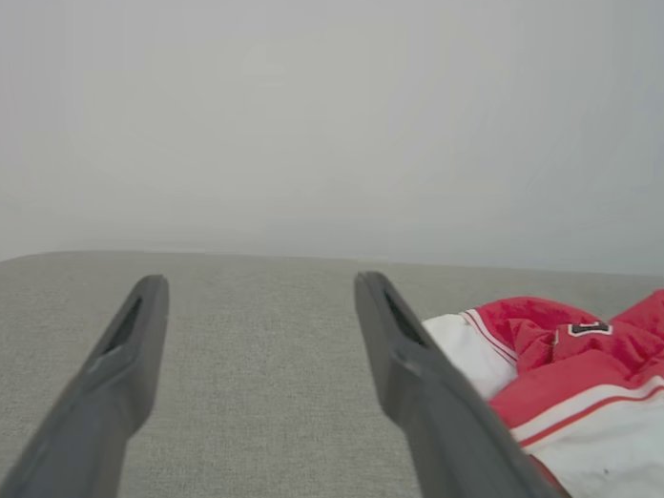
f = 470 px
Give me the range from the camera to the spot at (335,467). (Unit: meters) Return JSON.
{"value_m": 0.301}

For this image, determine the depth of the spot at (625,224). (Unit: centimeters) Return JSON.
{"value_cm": 78.5}

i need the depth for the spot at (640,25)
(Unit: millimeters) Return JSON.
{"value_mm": 637}

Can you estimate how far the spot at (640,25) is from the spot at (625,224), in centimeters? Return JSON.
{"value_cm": 29.8}

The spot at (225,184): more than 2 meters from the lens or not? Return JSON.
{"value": false}

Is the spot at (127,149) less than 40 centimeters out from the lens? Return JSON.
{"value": false}

